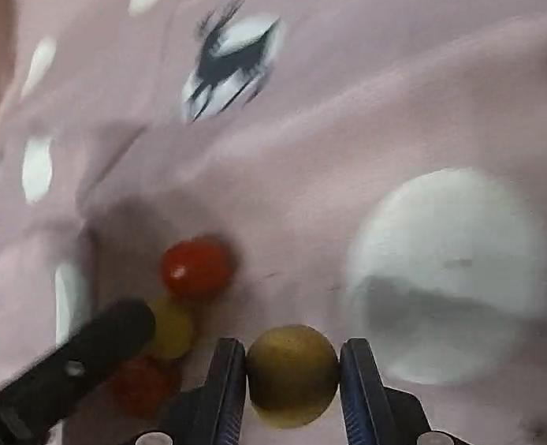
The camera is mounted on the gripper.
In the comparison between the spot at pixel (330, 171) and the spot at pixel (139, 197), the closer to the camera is the spot at pixel (330, 171).
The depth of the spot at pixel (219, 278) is 20.1 centimetres.
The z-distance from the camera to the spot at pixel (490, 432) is 12.2 centimetres.
